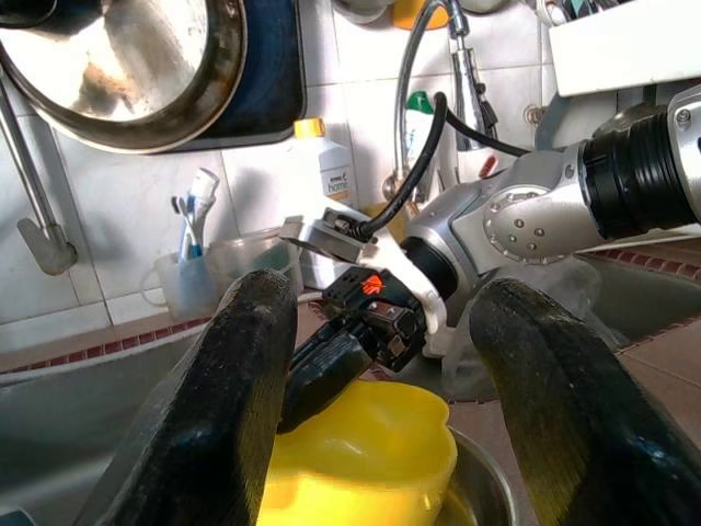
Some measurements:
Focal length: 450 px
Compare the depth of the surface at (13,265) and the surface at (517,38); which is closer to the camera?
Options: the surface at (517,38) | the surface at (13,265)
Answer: the surface at (13,265)
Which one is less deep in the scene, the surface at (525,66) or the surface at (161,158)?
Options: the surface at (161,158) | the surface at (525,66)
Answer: the surface at (161,158)
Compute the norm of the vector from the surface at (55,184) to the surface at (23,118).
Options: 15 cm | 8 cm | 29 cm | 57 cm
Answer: 8 cm
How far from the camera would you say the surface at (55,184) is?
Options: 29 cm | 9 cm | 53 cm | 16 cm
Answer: 53 cm
